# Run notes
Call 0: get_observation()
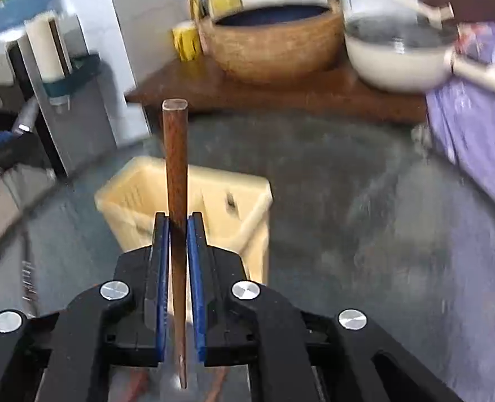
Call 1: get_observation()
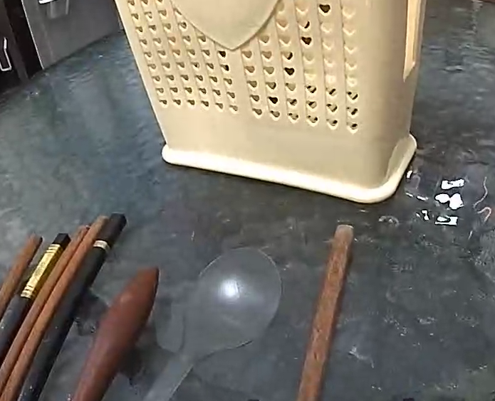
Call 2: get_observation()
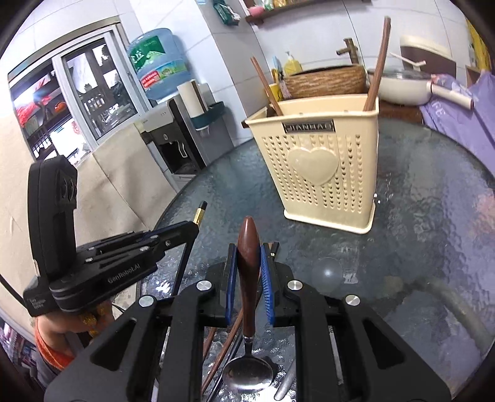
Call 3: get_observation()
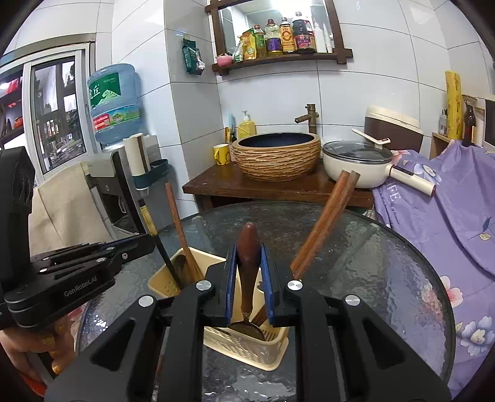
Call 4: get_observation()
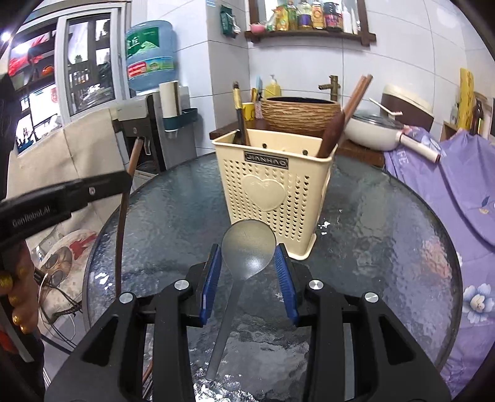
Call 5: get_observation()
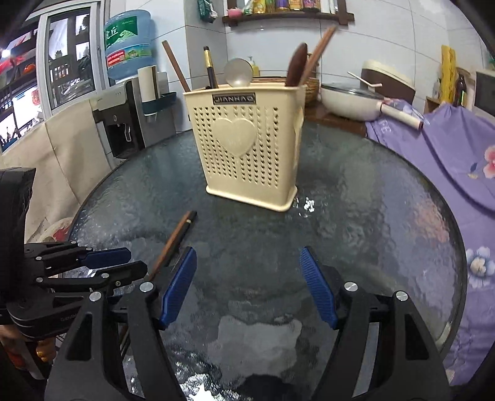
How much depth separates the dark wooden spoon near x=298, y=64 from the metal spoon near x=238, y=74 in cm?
approx. 5.6 cm
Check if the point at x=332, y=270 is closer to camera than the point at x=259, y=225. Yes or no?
yes
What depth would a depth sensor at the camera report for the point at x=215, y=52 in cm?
approx. 87.4 cm
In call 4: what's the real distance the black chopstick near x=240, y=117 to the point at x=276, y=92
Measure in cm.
approx. 93.9 cm
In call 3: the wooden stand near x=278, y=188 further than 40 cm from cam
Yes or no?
yes
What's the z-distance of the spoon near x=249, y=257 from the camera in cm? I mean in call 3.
approx. 11.6 cm
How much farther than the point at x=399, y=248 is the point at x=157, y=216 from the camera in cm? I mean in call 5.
approx. 8.1 cm
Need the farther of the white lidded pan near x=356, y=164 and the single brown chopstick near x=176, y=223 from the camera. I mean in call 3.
the white lidded pan
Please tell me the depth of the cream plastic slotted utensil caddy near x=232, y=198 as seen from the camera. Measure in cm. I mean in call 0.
approx. 30.8 cm
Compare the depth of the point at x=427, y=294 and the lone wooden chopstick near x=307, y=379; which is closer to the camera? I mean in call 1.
the lone wooden chopstick near x=307, y=379
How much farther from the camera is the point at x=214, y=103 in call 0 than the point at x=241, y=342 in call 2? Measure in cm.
65.7 cm
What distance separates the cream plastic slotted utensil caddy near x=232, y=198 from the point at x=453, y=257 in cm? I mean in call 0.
approx. 29.5 cm
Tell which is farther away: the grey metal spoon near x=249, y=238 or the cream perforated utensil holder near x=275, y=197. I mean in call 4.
the cream perforated utensil holder
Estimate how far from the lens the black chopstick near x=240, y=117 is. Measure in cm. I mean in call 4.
approx. 25.8 cm
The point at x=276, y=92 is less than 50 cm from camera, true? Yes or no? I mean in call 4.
no
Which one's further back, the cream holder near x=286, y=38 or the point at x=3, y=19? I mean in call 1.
the point at x=3, y=19
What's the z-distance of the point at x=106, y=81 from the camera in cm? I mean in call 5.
approx. 73.5 cm
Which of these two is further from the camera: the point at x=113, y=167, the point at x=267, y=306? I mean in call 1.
the point at x=113, y=167
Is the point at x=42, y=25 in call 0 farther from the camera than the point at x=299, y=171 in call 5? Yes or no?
yes
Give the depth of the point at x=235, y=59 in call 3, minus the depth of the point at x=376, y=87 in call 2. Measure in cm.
67.7 cm
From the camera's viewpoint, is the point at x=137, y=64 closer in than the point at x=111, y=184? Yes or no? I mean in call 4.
no
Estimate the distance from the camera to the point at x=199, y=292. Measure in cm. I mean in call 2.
approx. 7.5 cm
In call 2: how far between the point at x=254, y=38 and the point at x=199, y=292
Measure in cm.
approx. 130.5 cm
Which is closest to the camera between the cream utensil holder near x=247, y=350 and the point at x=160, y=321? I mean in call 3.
the point at x=160, y=321
